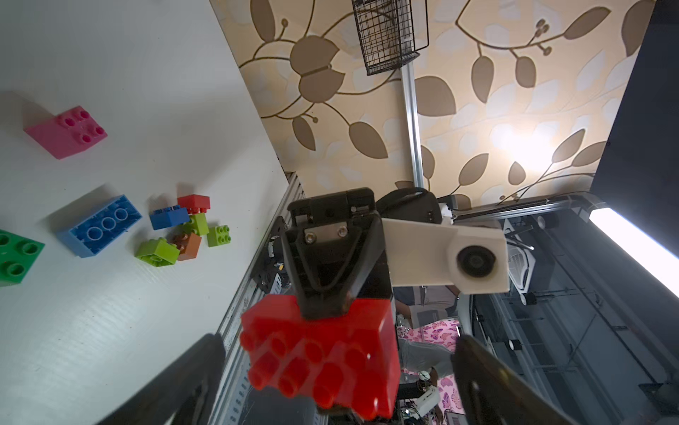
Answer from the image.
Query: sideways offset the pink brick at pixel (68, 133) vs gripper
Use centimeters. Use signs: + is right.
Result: -25.4
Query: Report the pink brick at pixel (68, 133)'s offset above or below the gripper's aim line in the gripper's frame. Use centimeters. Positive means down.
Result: -4.9
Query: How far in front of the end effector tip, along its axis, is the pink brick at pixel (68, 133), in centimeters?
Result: 16.7
